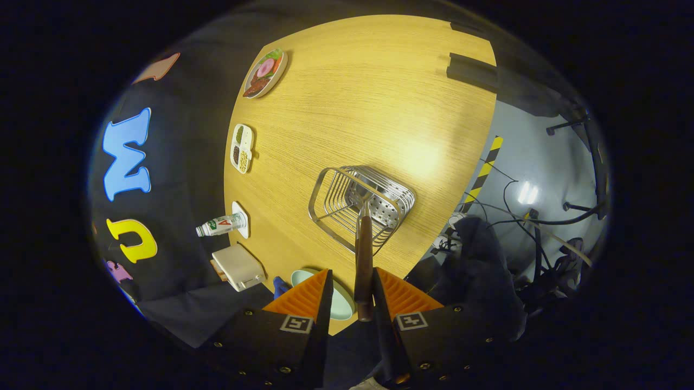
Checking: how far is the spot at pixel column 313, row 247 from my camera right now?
~15.5 inches
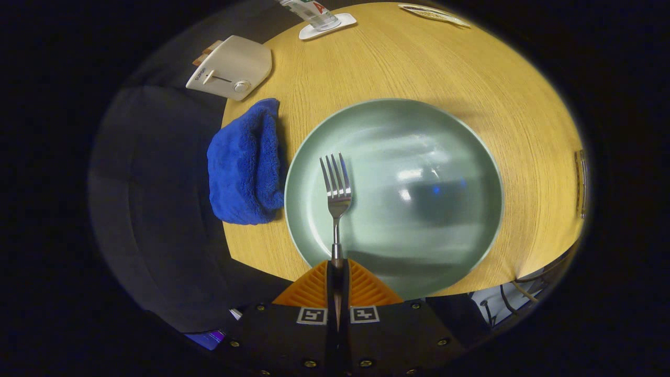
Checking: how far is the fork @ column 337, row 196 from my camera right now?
~6.2 inches
